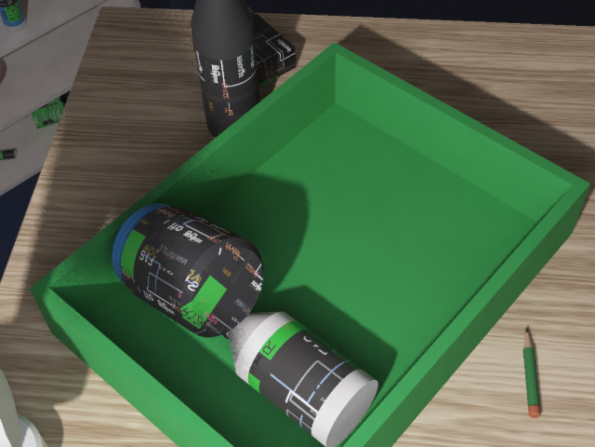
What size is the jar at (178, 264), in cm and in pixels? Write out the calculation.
Real size ≈ 12.9 cm
Edge pixels: (117, 234), (254, 303)
Apparent size = √((254 − 117)² + (303 − 234)²) = 153 px
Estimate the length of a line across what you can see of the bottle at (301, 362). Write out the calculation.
Real size ≈ 6.4 cm
Edge pixels: (271, 402), (320, 339)
Apparent size = √((320 − 271)² + (402 − 339)²) = 80 px
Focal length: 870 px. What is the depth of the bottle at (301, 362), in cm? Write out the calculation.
Distance from the camera = focal length × real size ÷ apparent size = 870 × 6.4 ÷ 80 = 69.6 cm
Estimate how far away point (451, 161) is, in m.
0.880
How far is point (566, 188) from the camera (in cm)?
79.0
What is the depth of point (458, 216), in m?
0.854
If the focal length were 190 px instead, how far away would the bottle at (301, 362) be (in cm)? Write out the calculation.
Distance from the camera = focal length × real size ÷ apparent size = 190 × 6.4 ÷ 80 = 15.2 cm
